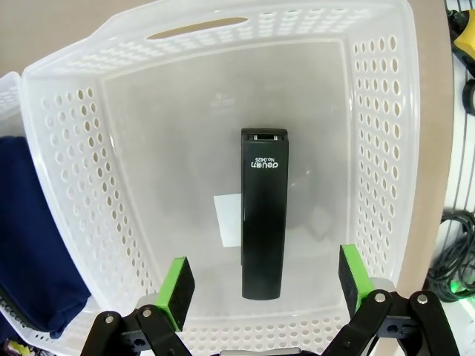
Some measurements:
Which one is deeper in the image, the white paper slip or the black stapler?
The white paper slip
Do you know how wide the black stapler is? Report lengths in centimeters. No need to be exact.
3cm
